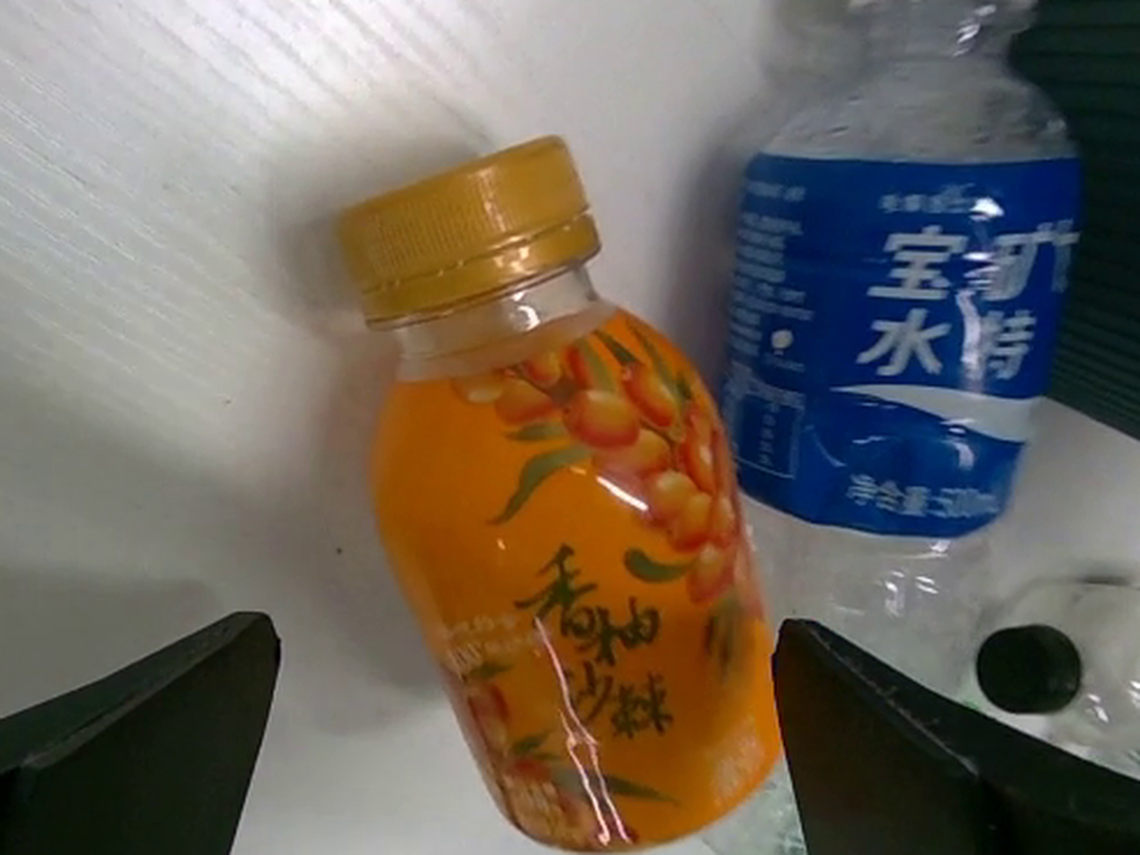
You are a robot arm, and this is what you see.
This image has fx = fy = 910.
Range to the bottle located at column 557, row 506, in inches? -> About 5.3 in.
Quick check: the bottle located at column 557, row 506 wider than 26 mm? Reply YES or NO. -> YES.
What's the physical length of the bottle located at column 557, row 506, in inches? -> About 4.5 in.
